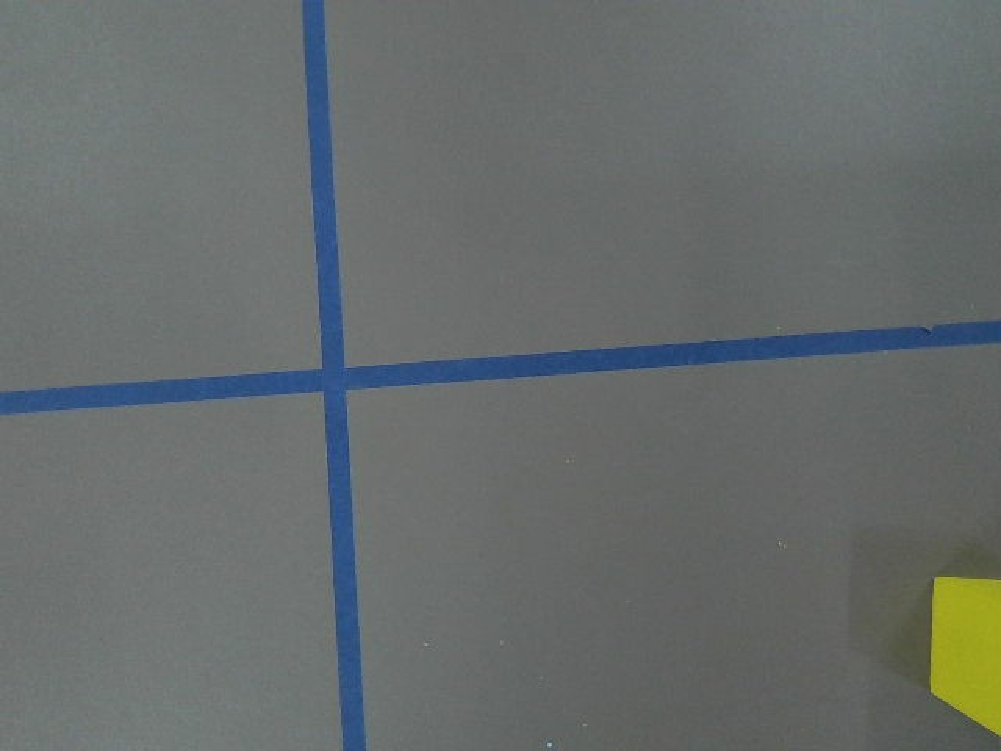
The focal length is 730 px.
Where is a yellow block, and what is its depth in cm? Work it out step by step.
Location: (964, 603)
Edge pixels: (965, 579), (965, 714)
Apparent size = 714 - 579 = 135 px
Physical size ≈ 5.3 cm
Distance = focal length · physical size / apparent size = 730 · 5.3 / 135 = 28.7 cm
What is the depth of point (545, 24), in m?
0.329
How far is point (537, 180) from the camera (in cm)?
32.7
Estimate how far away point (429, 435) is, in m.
0.323
